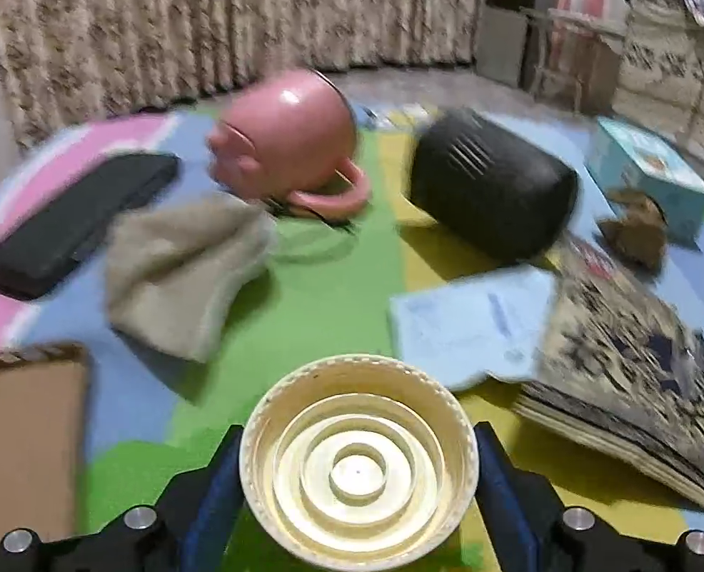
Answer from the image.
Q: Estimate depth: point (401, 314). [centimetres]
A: The depth is 19.2 centimetres.
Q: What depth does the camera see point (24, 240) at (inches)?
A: Roughly 8.7 inches from the viewpoint.
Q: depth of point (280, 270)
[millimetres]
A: Its depth is about 218 millimetres.
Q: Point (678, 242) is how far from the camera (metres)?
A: It's about 0.264 metres away.
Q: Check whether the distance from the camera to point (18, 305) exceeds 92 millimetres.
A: yes
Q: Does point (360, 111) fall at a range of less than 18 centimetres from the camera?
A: no
